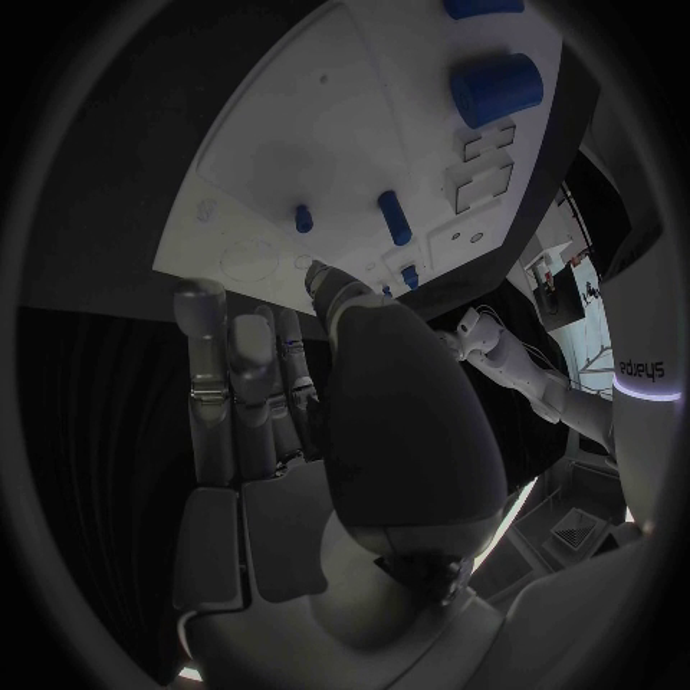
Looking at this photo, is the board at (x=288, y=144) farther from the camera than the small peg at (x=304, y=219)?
no
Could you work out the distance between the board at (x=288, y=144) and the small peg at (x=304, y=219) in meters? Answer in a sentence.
From the board at (x=288, y=144) to the small peg at (x=304, y=219) it is 0.047 m.
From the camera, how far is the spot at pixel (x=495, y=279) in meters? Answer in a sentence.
From the viewpoint of this photo, the spot at pixel (x=495, y=279) is 0.501 m away.
